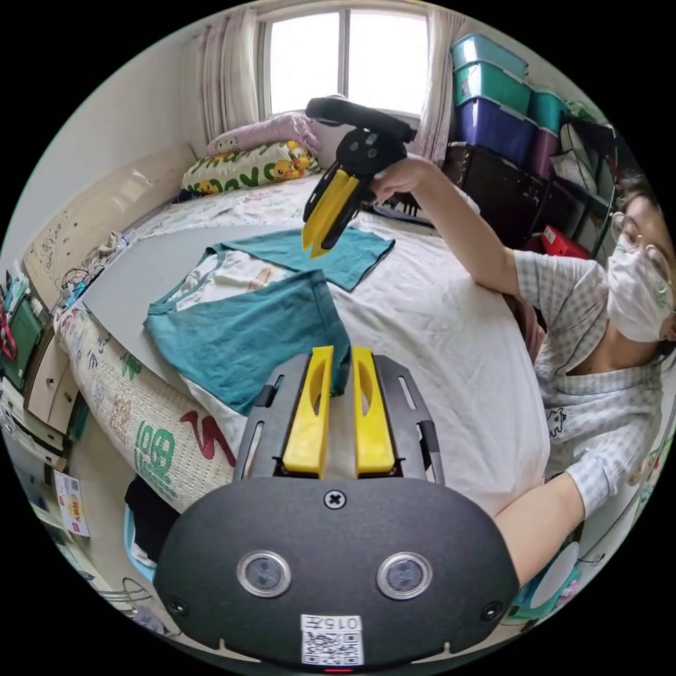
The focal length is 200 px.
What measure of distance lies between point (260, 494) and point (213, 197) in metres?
1.873

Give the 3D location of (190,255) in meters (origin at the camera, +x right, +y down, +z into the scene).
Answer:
(-0.483, -0.288, 0.487)

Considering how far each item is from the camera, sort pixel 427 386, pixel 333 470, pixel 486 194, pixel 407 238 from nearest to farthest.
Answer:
1. pixel 333 470
2. pixel 427 386
3. pixel 407 238
4. pixel 486 194

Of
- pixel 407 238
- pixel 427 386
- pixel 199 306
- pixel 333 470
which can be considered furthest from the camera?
pixel 407 238

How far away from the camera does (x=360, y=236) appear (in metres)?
0.487

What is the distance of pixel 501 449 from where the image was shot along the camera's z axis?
7.56 inches

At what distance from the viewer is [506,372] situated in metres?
0.258

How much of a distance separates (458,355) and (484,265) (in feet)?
0.722

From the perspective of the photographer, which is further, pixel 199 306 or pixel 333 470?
pixel 199 306

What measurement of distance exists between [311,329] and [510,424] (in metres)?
0.338

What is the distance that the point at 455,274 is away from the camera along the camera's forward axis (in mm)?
407

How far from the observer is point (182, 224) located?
75.1cm

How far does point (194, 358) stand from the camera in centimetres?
26.3

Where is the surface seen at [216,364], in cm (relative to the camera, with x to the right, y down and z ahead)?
(-18.8, 2.8, 26.4)

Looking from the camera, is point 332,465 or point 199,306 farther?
point 199,306

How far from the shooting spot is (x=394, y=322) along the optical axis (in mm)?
315

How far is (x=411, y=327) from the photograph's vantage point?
0.311 metres

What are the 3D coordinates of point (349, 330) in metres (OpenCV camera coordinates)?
(0.014, -0.024, 0.306)

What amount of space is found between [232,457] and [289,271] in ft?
1.188

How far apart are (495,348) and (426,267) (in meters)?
0.243

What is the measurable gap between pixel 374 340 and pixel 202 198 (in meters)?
1.925

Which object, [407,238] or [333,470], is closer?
[333,470]

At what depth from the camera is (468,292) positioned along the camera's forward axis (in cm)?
37.0
